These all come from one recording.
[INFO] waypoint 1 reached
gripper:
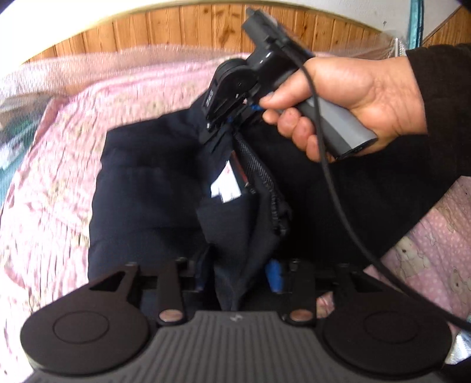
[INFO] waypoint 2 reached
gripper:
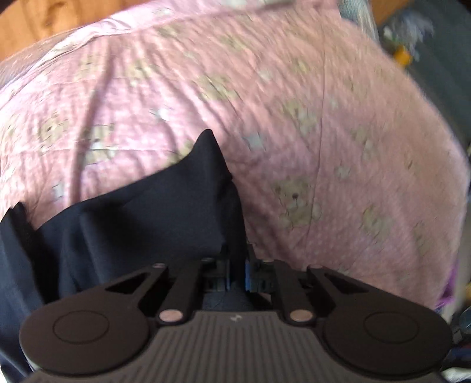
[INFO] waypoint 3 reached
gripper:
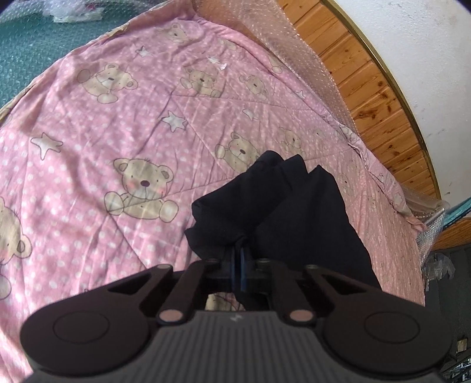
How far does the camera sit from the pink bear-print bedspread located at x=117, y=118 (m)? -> 0.165 metres
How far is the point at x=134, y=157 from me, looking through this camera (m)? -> 0.164 metres
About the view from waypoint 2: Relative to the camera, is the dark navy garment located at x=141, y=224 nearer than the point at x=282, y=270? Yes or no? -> No
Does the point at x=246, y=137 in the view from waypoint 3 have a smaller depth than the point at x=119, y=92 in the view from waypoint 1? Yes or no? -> Yes
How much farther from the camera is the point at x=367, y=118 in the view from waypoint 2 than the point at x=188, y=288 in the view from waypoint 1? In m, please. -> 0.230 metres
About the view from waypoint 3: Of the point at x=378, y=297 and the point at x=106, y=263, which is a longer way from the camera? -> The point at x=106, y=263
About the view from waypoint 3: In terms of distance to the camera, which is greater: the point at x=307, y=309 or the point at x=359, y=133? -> The point at x=359, y=133
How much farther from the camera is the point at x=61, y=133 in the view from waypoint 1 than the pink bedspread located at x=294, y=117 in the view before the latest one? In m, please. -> 0.070 metres
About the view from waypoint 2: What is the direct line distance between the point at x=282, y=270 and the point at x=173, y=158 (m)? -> 0.184 metres
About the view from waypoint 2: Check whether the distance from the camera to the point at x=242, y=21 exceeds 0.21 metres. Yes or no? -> Yes
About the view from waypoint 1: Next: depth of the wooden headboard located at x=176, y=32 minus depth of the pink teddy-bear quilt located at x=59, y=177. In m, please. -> 0.178 metres
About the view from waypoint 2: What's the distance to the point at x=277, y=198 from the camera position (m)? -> 0.241 metres
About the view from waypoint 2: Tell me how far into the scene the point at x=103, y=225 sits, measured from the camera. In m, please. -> 0.175 metres
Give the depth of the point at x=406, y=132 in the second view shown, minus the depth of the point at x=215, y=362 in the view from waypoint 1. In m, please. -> 0.314 metres
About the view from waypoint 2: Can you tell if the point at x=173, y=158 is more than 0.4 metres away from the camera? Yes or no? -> No
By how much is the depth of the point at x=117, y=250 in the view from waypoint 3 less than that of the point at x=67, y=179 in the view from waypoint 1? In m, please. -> 0.138 metres
